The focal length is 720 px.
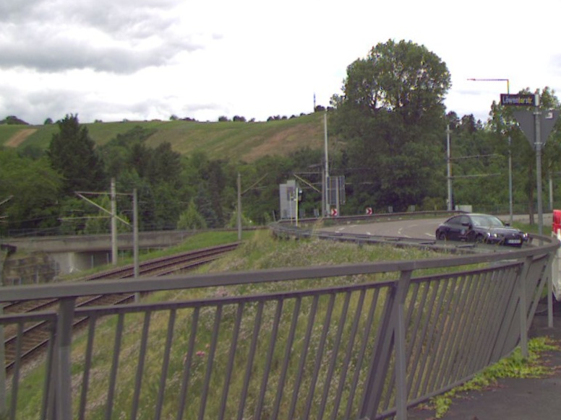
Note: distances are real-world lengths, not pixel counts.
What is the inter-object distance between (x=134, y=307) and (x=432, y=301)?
84.4ft

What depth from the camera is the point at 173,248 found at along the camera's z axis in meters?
59.7

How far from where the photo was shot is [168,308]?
27.0m

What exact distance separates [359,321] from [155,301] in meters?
21.4

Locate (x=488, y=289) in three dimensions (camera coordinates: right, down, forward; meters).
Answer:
(1.66, 0.61, 5.62)

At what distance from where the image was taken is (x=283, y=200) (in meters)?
50.6

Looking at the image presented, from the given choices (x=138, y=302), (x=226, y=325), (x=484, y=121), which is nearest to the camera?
(x=226, y=325)

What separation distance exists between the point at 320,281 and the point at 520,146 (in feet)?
112

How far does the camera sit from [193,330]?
19.1 meters

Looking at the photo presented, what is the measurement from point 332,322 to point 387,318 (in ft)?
5.21

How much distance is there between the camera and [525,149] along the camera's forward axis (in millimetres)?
45404

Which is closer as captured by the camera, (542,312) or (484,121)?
(542,312)

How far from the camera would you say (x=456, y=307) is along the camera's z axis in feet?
33.9

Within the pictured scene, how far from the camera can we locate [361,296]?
14.1 metres

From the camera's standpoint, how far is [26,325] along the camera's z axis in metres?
34.1

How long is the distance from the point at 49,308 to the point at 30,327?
378cm

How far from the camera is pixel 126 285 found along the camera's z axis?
44486mm

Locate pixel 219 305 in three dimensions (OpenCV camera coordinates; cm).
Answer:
(-156, 243, 1909)

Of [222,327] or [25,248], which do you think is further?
[25,248]

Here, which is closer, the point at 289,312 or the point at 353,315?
the point at 353,315

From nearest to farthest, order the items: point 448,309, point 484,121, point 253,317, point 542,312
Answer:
point 542,312, point 448,309, point 253,317, point 484,121

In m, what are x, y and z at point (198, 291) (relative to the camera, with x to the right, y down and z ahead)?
(-2.77, 2.68, 24.93)

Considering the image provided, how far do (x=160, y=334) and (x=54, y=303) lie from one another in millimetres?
18870
